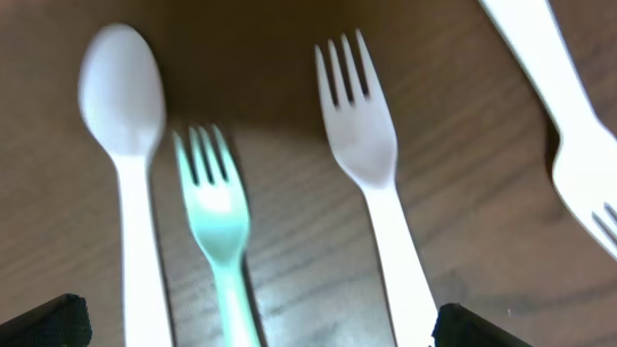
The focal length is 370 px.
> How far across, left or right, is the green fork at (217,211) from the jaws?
Left by 1.7 cm.
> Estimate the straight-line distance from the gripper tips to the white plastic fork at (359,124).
9.0 cm.
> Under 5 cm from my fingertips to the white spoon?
Nope.
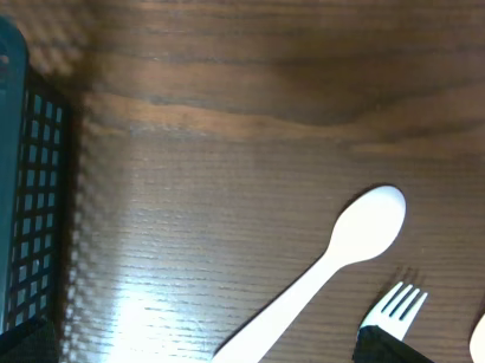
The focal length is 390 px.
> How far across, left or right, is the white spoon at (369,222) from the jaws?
Right by 10.0 cm.
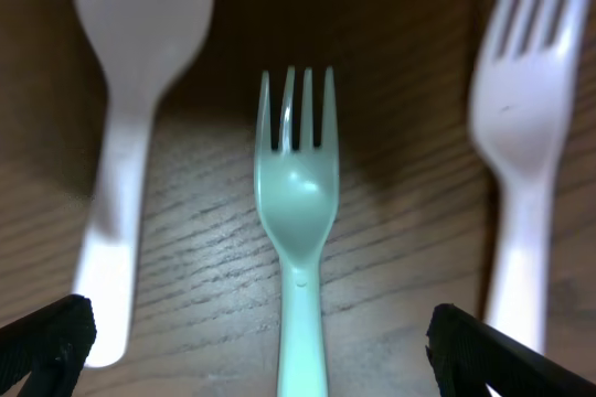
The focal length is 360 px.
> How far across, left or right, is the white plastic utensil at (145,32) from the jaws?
Left by 3.1 cm.
